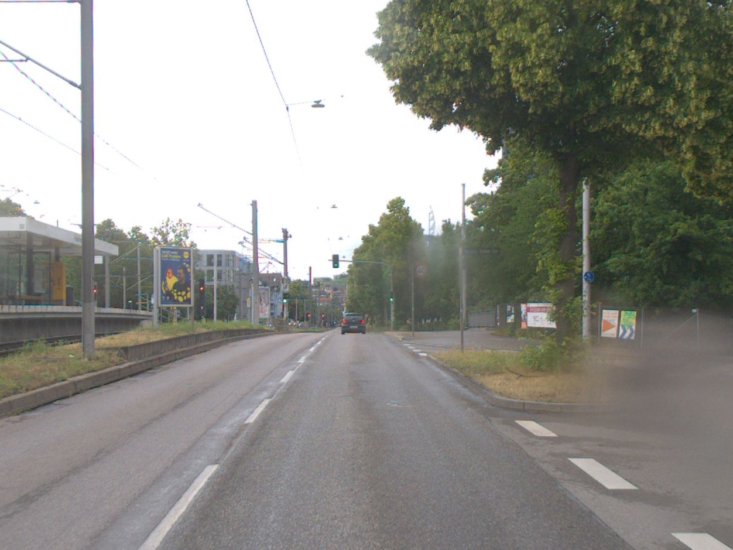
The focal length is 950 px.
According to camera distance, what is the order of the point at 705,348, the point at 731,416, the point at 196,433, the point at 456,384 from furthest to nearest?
1. the point at 705,348
2. the point at 456,384
3. the point at 731,416
4. the point at 196,433

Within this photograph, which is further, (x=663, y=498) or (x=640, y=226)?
(x=640, y=226)

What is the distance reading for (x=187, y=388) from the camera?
53.6ft

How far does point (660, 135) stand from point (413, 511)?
32.4 ft

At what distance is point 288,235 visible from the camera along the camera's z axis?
77.4 m

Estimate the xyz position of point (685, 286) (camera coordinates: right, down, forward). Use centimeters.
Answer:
(1182, 40, 3498)

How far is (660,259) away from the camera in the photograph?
3498 centimetres

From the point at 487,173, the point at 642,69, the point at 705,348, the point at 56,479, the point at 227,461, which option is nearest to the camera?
the point at 56,479

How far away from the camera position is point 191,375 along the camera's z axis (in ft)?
63.6

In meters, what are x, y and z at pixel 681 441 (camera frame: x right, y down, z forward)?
(3.41, 1.72, 10.21)

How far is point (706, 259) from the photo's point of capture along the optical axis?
35.0 metres

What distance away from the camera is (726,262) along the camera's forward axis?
1406 inches

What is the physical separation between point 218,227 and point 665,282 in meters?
28.7

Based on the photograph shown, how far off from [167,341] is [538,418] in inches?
592

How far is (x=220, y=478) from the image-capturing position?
25.8 feet

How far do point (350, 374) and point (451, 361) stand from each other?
11.2ft

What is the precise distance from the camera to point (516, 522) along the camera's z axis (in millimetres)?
6470

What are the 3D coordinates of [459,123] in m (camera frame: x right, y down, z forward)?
(1.56, -2.42, 15.87)

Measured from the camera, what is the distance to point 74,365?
17.4m

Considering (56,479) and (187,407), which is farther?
(187,407)

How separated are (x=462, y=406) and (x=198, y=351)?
15.8 metres

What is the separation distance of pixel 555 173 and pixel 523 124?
1.01 metres

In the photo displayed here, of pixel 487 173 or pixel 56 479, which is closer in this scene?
pixel 56 479
